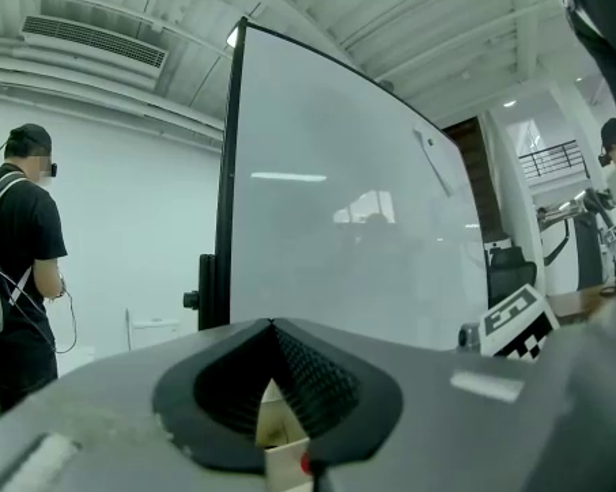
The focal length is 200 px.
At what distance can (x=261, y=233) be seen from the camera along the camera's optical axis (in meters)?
0.277

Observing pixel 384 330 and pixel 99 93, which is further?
pixel 99 93

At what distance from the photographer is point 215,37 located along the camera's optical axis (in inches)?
36.78

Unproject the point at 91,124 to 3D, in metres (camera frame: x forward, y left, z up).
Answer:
(1.027, 1.987, 1.091)

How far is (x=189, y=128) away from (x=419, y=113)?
1.781m

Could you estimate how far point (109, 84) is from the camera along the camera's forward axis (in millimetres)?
801

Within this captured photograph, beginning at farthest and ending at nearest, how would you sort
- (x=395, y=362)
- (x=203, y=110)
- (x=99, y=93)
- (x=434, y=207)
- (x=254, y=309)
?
(x=203, y=110), (x=99, y=93), (x=434, y=207), (x=254, y=309), (x=395, y=362)

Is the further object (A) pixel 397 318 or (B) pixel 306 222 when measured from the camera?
(A) pixel 397 318

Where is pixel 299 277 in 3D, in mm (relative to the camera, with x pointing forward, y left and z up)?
(307, 11, -47)

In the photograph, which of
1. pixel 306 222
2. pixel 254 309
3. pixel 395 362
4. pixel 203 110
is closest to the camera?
pixel 395 362

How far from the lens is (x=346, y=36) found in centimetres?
109.3

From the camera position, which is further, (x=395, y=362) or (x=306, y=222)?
(x=306, y=222)

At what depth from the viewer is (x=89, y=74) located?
2.159ft

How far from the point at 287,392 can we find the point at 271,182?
0.263 metres

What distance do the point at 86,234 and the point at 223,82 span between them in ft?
5.973

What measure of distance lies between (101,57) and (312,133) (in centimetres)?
186.5

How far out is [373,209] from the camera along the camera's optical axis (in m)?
0.422

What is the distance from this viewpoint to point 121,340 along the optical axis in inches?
49.15

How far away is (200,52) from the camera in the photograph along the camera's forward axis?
3.306 ft

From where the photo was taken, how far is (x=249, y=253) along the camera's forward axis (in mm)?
265

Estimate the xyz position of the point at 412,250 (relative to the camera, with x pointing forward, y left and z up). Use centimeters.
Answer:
(49.2, -25.2, -1.6)

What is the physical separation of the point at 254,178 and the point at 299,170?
8.5cm

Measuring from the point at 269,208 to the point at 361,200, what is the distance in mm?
200
